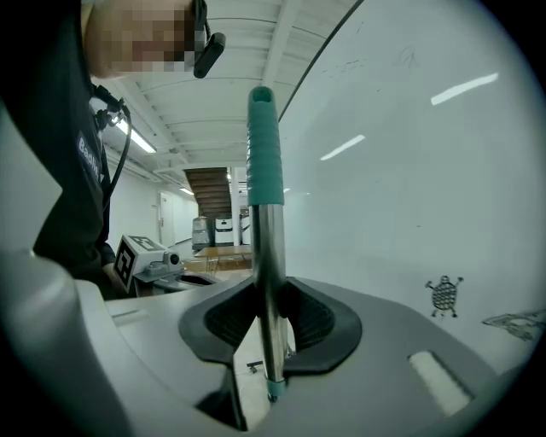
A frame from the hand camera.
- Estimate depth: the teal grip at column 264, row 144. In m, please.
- 0.076 metres.
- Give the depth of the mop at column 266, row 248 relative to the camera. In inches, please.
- 3.1 inches.
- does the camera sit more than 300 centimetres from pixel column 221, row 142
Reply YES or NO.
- NO.
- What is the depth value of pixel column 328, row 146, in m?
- 0.286 metres.
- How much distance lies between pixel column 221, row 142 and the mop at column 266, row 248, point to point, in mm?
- 2905 millimetres.
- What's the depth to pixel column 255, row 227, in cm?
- 7.9 centimetres.
